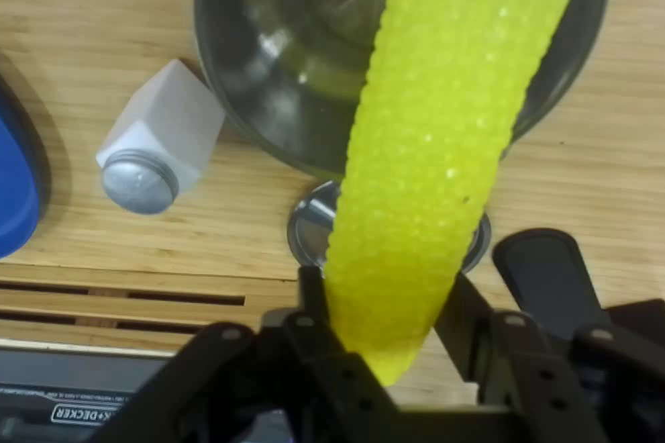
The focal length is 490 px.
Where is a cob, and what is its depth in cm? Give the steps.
Position in the image: (435, 142)
Endpoints: (349, 140), (489, 196)
Span in pixels = sqrt((489 - 349)^2 + (196 - 140)^2) = 151 px
True span: about 4.1 cm
Depth = focal length * true span / span in pixels = 490 * 4.1 / 151 = 13.3 cm
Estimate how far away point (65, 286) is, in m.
0.385
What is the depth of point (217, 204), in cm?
31.1
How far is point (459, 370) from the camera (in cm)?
14.5
